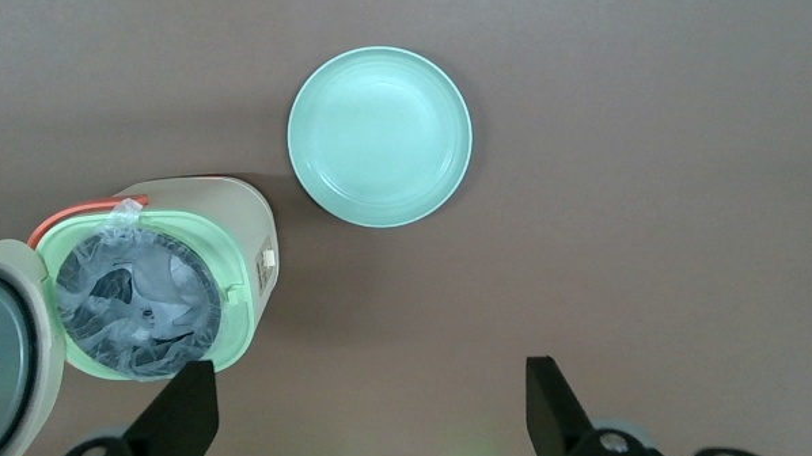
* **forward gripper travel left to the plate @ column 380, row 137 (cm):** 44
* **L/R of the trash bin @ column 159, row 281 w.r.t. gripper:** left
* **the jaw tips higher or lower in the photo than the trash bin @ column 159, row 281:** lower
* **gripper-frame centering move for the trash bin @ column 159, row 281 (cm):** 20 left, 7 down
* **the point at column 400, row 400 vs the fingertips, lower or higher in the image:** lower
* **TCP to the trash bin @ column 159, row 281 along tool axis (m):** 0.27
